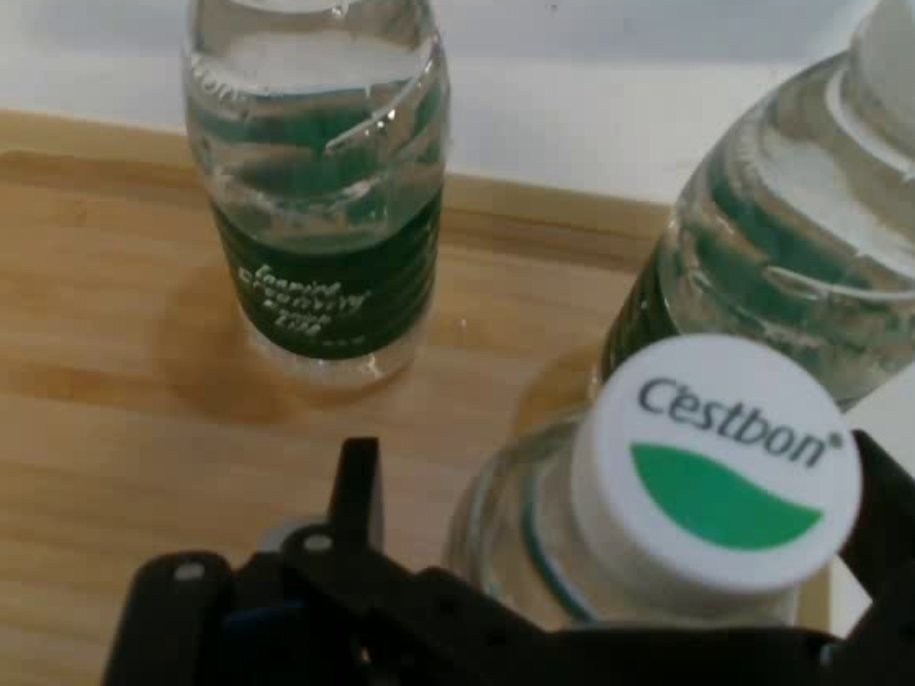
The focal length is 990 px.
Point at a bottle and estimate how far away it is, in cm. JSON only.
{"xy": [318, 87], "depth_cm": 18.9}
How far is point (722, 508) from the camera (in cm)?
12.7
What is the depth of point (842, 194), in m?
0.17
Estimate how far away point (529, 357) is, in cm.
32.2
